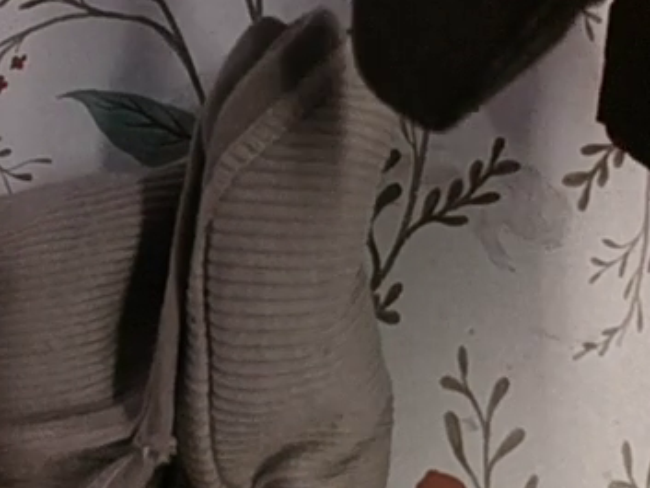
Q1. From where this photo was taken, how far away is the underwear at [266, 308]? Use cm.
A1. 8.2 cm

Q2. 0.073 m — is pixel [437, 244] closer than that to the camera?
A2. no

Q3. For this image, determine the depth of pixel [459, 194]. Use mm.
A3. 127 mm

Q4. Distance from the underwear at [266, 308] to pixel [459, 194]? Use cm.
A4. 6.0 cm

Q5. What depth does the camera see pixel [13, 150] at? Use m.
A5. 0.122 m

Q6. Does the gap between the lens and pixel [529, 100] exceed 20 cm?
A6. no

